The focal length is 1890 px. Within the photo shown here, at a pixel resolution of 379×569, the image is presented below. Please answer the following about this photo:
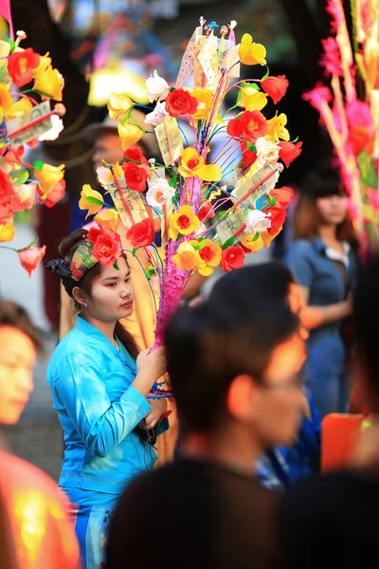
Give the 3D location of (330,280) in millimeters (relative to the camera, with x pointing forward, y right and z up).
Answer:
(9016, 672, 20)

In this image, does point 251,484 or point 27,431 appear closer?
point 251,484

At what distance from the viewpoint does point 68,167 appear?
1153 centimetres

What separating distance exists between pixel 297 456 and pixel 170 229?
2.41ft

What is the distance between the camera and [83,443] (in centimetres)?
525

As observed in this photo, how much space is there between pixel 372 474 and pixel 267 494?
232mm

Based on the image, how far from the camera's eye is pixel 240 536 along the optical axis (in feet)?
8.94

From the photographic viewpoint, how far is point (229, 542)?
272 centimetres

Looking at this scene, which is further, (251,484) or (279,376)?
(279,376)

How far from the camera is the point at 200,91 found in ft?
16.5

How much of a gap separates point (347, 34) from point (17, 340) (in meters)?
4.74

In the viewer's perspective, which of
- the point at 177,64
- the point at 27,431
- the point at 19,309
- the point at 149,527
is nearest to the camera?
the point at 149,527

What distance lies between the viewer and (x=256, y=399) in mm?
3477

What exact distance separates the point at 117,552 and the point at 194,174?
2.27 metres

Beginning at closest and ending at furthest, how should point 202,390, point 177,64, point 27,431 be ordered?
point 202,390, point 27,431, point 177,64

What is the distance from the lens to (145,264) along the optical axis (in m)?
5.59

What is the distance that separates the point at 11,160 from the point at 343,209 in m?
4.70

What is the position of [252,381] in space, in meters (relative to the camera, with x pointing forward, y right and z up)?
(3.44, 0.11, -0.18)

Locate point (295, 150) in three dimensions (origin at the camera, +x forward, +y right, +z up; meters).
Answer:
(5.27, 0.29, 0.37)

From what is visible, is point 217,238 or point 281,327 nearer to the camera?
point 281,327

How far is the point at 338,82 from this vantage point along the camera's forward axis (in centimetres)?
1040

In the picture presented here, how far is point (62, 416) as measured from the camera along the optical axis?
537cm

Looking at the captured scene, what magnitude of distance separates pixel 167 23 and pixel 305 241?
54.3 ft
